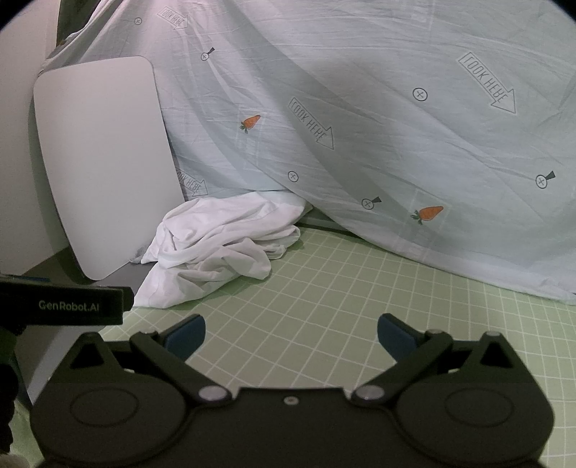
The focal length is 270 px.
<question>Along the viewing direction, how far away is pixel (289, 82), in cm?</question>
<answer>48.4</answer>
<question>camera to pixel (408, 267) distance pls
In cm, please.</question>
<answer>49.8</answer>
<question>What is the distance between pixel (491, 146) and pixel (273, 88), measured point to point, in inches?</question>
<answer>17.8</answer>
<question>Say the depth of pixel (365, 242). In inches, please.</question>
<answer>23.2</answer>
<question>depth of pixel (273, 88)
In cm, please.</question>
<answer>50.9</answer>
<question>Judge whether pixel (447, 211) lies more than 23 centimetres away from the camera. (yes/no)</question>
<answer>Yes</answer>
